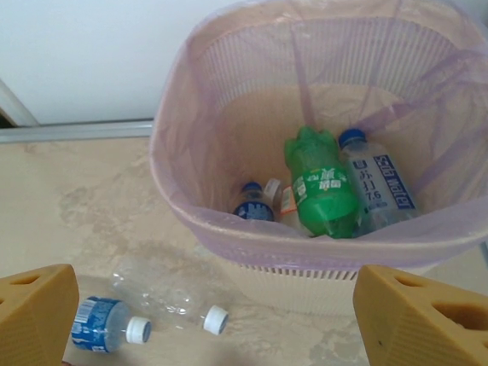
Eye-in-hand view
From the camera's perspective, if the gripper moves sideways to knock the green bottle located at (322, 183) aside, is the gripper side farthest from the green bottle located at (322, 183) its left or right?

Left

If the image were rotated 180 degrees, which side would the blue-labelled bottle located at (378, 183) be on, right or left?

Left

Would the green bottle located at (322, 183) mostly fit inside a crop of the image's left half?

No

